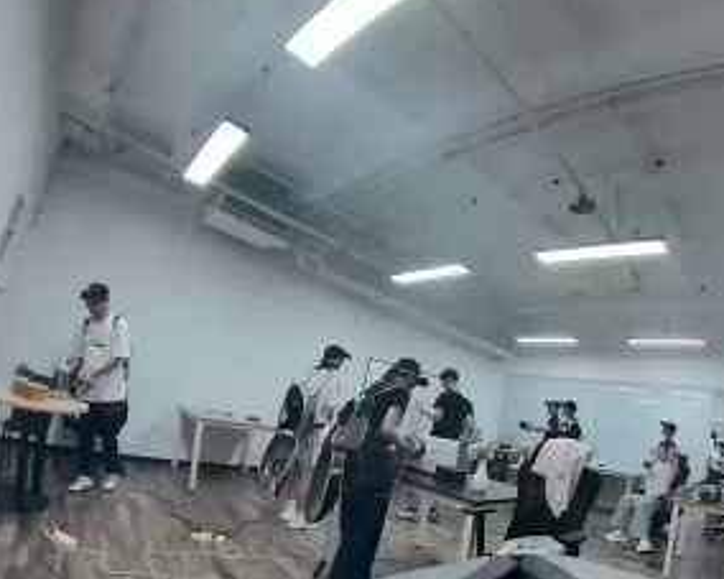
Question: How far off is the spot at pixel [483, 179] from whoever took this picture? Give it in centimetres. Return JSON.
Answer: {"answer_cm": 383.3}

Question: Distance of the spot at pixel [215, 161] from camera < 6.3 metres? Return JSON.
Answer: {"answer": true}

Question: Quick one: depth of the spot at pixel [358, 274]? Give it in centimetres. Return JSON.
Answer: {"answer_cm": 581.4}

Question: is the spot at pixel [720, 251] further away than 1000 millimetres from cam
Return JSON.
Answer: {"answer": true}

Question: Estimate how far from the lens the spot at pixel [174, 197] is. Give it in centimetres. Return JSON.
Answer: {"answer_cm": 485.6}

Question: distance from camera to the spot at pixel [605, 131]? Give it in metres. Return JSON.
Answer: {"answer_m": 2.663}

